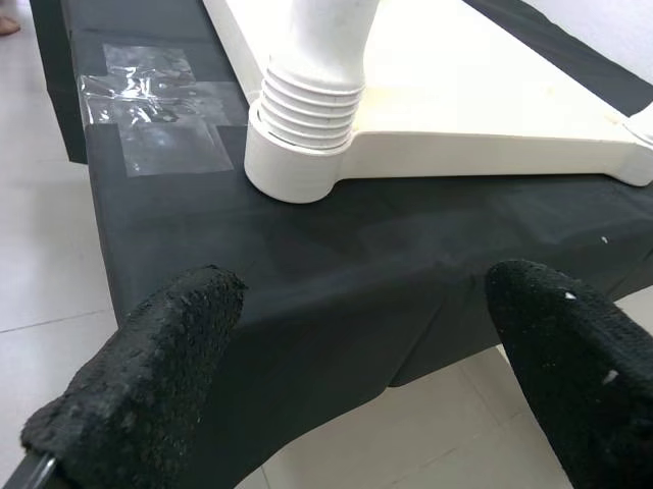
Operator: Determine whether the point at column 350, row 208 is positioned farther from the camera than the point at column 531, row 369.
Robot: Yep.
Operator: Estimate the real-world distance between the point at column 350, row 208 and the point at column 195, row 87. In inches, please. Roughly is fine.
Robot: 5
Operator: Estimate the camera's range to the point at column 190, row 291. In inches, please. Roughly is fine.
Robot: 3
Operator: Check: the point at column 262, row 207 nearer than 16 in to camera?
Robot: Yep.
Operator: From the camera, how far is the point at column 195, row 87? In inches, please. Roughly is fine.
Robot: 11
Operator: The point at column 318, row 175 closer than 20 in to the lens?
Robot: Yep.
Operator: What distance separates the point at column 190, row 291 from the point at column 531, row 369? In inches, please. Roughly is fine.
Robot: 3
